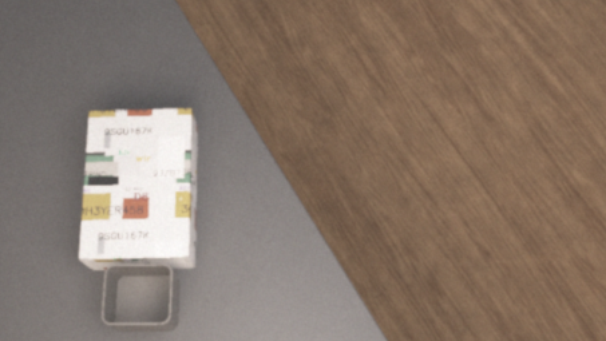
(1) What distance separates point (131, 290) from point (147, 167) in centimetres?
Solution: 17.1 cm
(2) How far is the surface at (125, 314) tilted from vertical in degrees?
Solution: 90°
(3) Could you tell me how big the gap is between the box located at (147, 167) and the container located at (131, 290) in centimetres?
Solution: 0.7 cm
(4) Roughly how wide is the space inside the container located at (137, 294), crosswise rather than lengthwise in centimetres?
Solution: 7.3 cm
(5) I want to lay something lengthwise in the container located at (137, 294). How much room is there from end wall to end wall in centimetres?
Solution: 8.3 cm
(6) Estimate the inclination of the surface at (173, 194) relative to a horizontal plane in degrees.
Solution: 0°
